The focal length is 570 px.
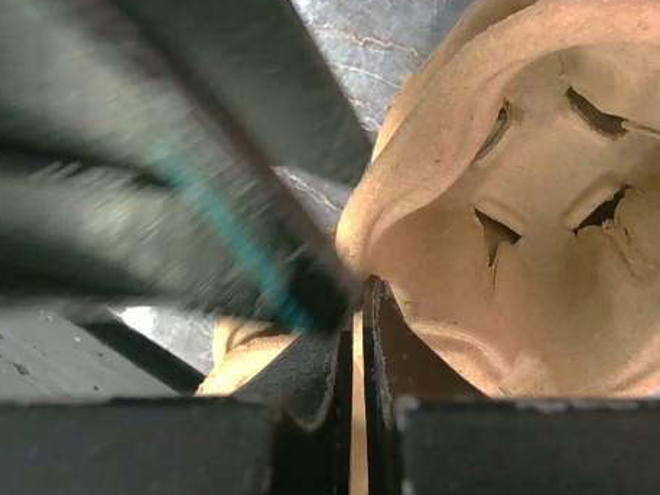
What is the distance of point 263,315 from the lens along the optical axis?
9.0 centimetres

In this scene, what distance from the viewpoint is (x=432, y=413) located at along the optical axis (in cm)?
3.4

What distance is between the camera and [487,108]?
0.112 meters

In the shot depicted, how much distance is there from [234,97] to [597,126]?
9.5 cm

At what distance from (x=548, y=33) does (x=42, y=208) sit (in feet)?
0.287

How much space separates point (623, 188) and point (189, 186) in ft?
0.424

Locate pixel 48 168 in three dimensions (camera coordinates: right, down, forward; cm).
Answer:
(-3.6, -1.0, 7.3)

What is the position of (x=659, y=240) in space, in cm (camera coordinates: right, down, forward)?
(8.9, -0.2, 14.6)

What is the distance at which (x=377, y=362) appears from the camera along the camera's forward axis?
91mm

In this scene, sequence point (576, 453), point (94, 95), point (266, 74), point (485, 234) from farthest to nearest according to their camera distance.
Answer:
1. point (485, 234)
2. point (266, 74)
3. point (94, 95)
4. point (576, 453)

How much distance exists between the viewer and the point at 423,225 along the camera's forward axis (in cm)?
15.3

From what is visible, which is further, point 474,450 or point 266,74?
point 266,74

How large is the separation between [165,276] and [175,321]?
233 millimetres

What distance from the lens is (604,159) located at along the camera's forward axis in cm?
15.1

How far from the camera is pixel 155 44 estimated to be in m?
0.065

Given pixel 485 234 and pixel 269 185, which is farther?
pixel 485 234

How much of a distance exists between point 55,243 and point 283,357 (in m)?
0.039

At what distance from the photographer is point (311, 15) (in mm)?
205

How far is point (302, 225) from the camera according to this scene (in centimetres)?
8.2

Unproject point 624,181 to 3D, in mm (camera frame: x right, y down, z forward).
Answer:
(83, -19, 153)

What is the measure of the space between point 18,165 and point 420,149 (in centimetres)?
7.3

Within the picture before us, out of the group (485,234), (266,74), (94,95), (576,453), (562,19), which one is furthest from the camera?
(485,234)

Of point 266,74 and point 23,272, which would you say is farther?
point 266,74
